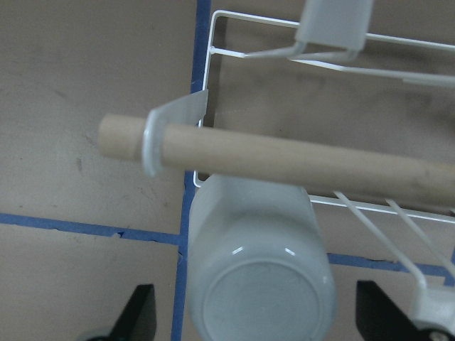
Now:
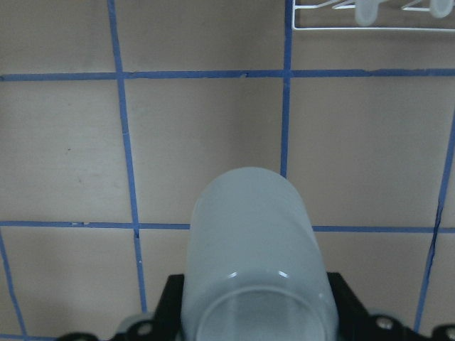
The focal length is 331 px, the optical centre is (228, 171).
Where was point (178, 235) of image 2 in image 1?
out of view
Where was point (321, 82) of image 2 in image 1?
hidden
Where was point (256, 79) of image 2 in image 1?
[135, 241]
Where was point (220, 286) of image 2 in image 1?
moved
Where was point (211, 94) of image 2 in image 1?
[65, 253]
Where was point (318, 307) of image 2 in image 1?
moved
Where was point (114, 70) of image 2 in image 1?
out of view
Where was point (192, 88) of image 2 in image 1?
[34, 241]
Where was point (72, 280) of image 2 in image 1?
out of view
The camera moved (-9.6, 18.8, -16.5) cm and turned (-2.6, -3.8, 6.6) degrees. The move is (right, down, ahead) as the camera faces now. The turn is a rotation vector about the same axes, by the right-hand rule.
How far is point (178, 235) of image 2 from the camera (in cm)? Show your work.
In image 1: out of view, so can't triangulate
Depth ≈ 55.7 cm
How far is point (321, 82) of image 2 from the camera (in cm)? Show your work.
In image 1: hidden, so can't triangulate
Depth ≈ 46.4 cm
